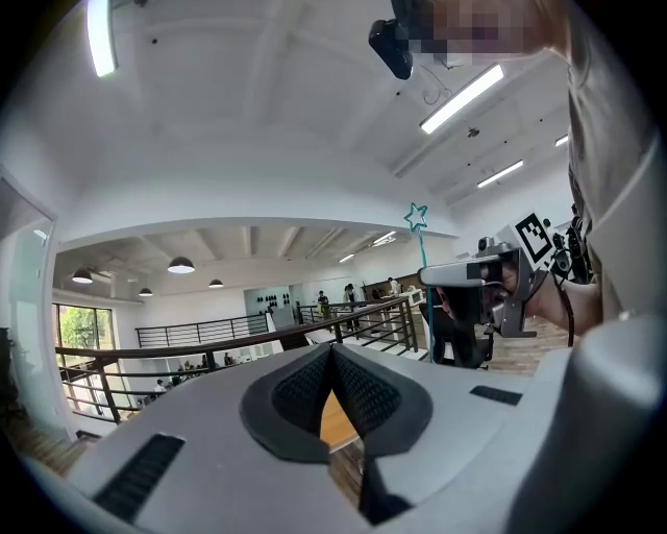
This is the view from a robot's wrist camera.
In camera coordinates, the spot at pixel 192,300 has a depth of 4.98 meters.
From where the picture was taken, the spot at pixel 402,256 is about 5.91 meters away.
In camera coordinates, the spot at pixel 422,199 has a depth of 3.20 meters.
